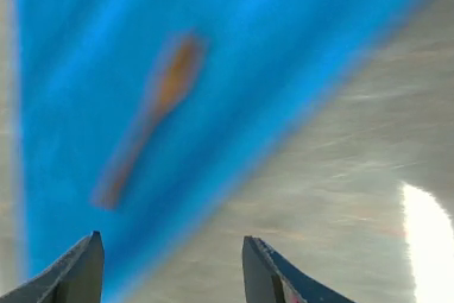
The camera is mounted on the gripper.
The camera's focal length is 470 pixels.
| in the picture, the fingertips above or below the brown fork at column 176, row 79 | below |
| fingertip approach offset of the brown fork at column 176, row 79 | 0.18 m |
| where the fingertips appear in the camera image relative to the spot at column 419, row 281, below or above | above |
